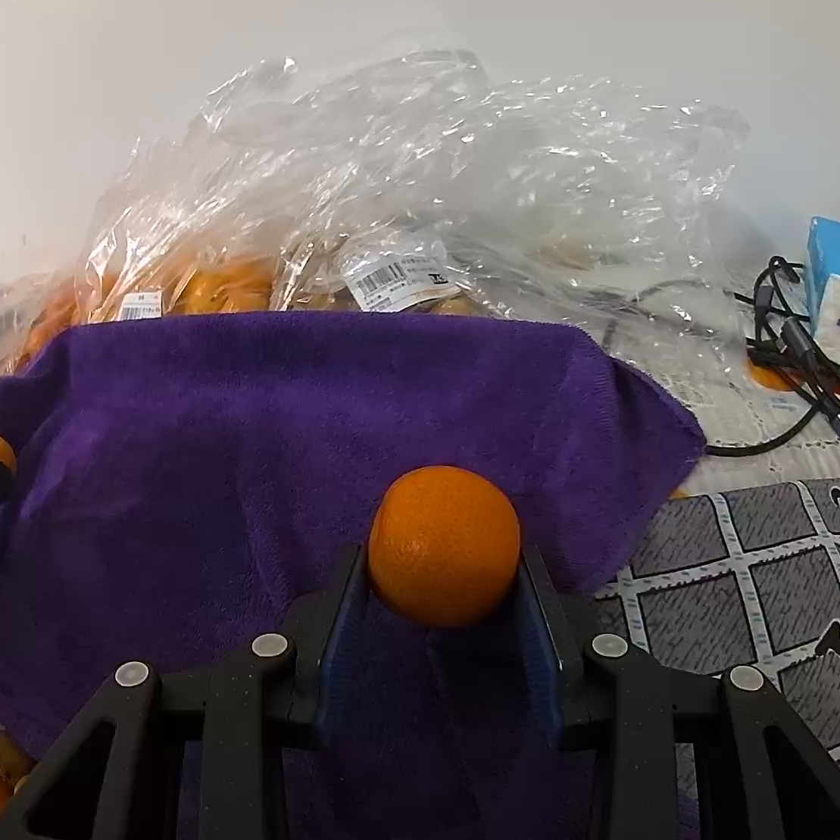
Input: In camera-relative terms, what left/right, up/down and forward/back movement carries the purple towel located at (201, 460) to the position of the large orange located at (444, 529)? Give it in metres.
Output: right 0.109 meters, down 0.010 meters, back 0.088 meters
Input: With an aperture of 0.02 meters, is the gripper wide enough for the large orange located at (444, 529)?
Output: no
